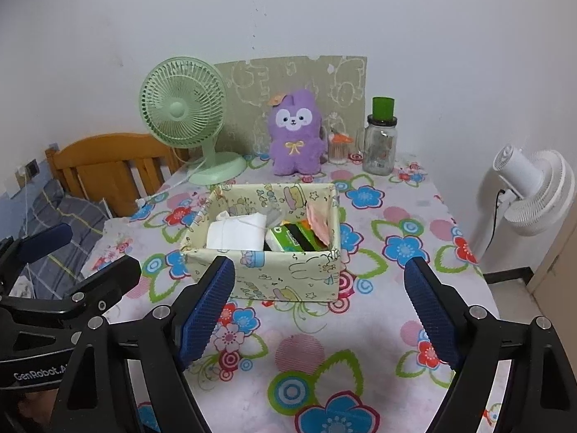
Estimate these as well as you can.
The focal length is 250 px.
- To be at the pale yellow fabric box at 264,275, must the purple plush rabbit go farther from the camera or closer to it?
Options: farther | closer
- closer
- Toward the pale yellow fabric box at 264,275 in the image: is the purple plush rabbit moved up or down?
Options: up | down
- down
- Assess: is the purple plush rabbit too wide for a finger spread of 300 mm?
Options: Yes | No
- No
